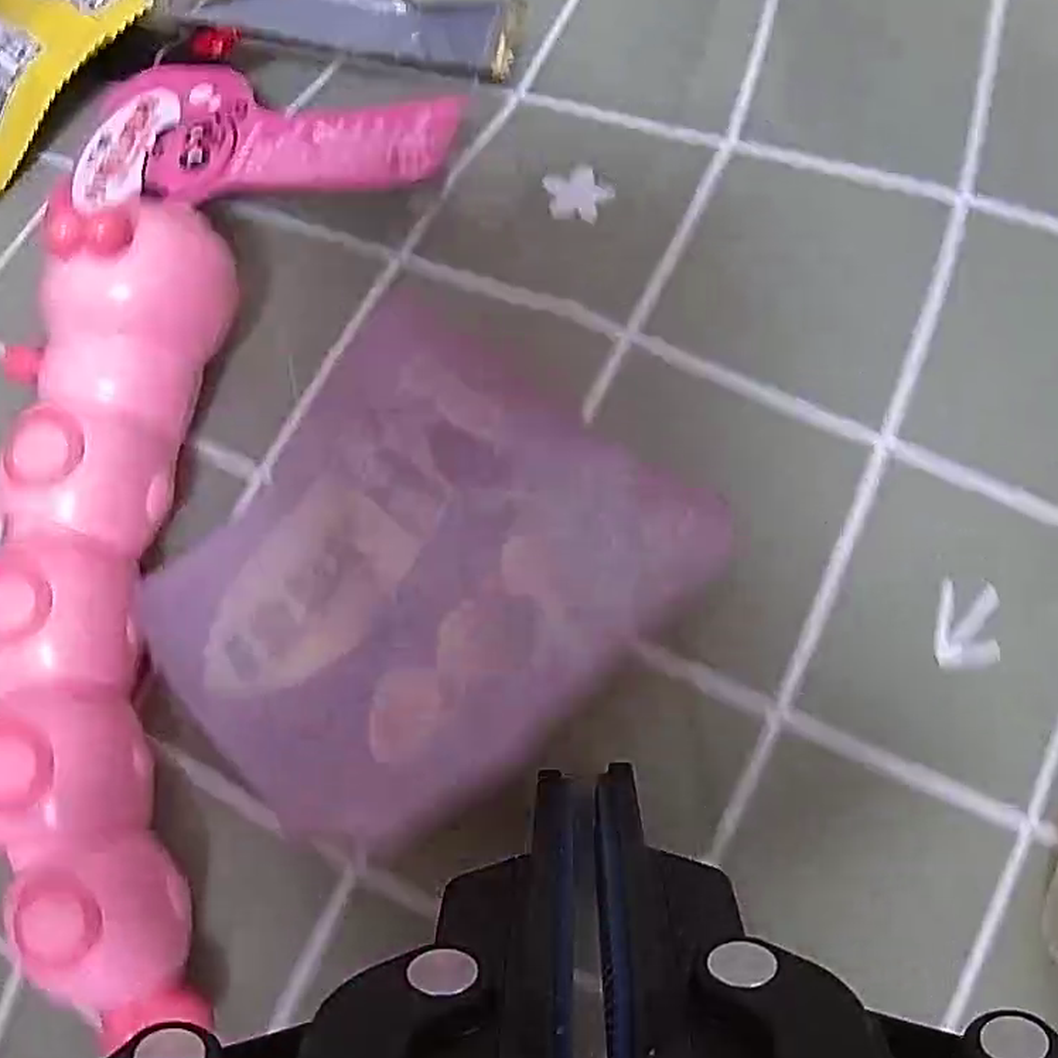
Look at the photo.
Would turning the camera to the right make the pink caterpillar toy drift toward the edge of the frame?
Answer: yes
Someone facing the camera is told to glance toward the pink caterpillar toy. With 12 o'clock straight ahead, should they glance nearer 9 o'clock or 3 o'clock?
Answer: 3 o'clock
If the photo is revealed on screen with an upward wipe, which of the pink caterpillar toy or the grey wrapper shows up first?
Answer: the pink caterpillar toy
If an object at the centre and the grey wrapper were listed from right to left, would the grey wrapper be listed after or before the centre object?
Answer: after
